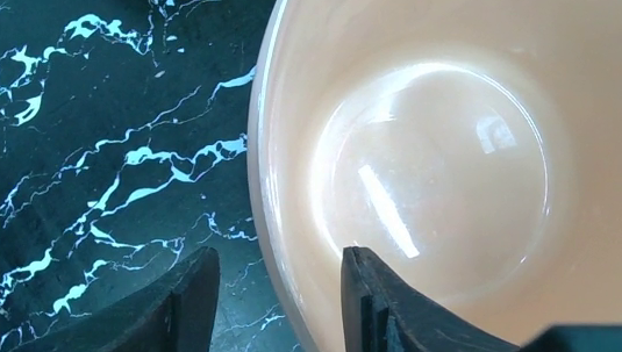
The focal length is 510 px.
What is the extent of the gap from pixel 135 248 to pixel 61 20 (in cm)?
18.1

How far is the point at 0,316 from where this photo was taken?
1.200ft

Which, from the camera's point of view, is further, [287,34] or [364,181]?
[364,181]

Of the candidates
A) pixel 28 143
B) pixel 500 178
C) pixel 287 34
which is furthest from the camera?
pixel 28 143

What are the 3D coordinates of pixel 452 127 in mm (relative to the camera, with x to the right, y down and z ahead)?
(76, -26, 272)

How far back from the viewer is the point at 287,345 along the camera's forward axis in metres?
0.374

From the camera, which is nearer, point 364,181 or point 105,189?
point 364,181

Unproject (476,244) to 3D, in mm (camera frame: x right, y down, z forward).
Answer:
(89, 37, 272)

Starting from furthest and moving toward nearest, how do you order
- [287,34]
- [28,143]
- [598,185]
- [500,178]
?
1. [28,143]
2. [500,178]
3. [598,185]
4. [287,34]

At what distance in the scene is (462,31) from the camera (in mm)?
249

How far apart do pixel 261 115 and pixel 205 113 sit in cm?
25.3

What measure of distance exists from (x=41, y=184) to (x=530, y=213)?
13.23 inches

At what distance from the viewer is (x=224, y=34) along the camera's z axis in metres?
0.385

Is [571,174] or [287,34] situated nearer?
[287,34]

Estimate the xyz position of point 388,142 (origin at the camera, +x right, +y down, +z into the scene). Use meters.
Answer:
(0.042, -0.018, 0.272)

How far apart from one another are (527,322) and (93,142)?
1.033ft

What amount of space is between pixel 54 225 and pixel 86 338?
13.18 inches

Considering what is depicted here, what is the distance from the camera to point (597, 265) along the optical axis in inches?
9.54

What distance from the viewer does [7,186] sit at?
0.372 metres

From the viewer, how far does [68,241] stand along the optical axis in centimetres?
37.1

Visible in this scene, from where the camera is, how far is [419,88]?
0.269m

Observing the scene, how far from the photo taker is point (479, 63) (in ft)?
0.863

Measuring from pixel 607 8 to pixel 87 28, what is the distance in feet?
1.114
